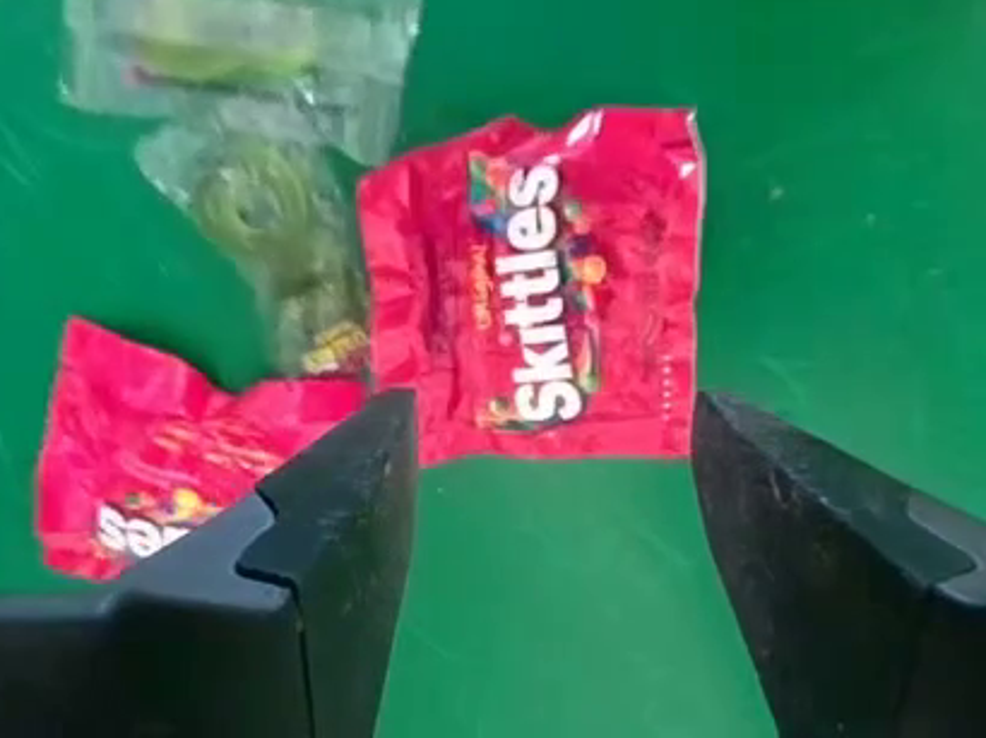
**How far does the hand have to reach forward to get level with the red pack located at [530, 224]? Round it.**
7 centimeters.

